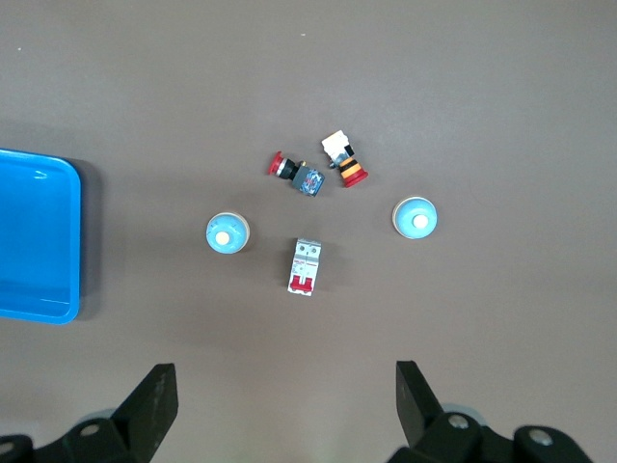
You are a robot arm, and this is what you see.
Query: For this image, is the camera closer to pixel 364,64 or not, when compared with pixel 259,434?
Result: yes
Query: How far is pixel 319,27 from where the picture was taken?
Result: 51.4cm
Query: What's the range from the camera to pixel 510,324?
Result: 59.9cm
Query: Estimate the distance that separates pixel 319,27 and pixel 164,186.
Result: 32.2cm
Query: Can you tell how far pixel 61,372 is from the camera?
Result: 64.1cm
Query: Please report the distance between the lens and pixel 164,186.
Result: 56.7cm
